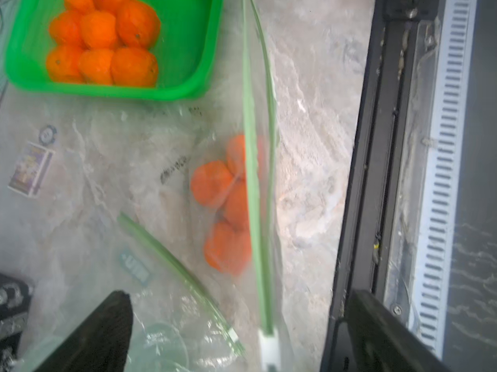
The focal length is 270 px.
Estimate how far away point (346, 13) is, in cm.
43.4
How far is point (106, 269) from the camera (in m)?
0.437
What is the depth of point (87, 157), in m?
0.489
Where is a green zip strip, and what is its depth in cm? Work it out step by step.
Pixel: (130, 225)
Endpoints: (125, 214), (243, 346)
Size in pixels = √((243 - 125)² + (346 - 214)²) = 177 px
True size ≈ 26.4 cm
Depth = focal length × true size / size in pixels = 270 × 26.4 / 177 = 40.3 cm
